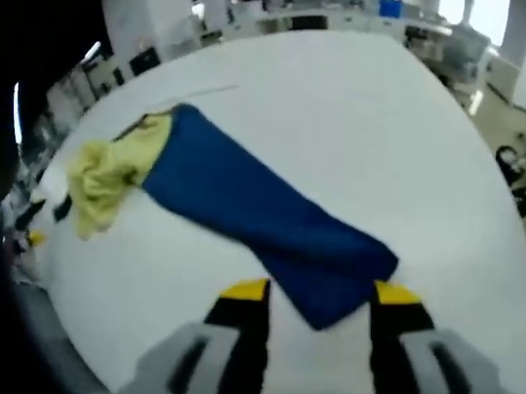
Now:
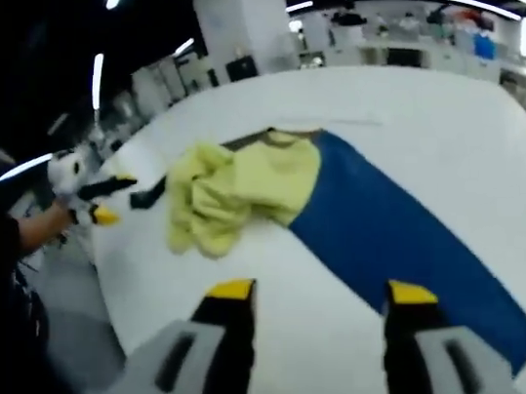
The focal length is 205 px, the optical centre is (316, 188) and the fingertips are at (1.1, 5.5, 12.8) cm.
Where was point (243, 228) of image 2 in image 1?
[119, 199]
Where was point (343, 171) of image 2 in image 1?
[186, 135]
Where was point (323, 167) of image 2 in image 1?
[173, 135]
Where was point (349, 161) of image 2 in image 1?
[193, 125]
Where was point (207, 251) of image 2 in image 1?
[100, 225]
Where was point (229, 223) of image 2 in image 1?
[108, 198]
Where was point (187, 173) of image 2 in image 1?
[79, 167]
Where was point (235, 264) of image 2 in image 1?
[116, 229]
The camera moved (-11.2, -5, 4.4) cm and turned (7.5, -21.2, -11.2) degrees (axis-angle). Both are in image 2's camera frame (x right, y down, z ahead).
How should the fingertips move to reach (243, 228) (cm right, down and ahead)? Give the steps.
Match in image 1: (119, 199)
Lens distortion: too large to triangulate
Estimated depth ≈ 24.8 cm
Right of the camera ≈ -9.5 cm
Down from the camera ≈ 5.2 cm
Offset = (right, down, depth) − fingertips = (-9.5, 5.2, 24.8) − (1.1, 5.5, 12.8) = (-10.6, -0.3, 12.0) cm
Between the fingers? no
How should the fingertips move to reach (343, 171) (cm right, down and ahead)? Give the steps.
Match in image 1: (186, 135)
Lens distortion: too large to triangulate
Estimated depth ≈ 28.4 cm
Right of the camera = (x − centre x) × depth ÷ focal length = (343 − 316) × 28.4 ÷ 205 = 3.7 cm
Down from the camera = (y − centre y) × depth ÷ focal length = (171 − 188) × 28.4 ÷ 205 = -2.4 cm
Offset = (right, down, depth) − fingertips = (3.7, -2.4, 28.4) − (1.1, 5.5, 12.8) = (2.6, -7.9, 15.6) cm
Between the fingers? no
